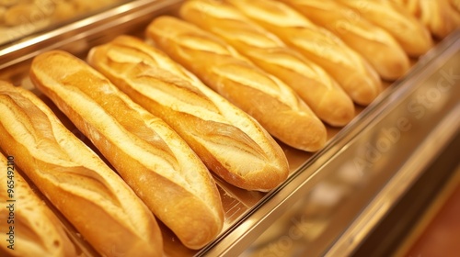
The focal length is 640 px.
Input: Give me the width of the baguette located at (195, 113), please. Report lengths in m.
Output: 0.065
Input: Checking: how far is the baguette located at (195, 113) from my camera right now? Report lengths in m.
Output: 0.762
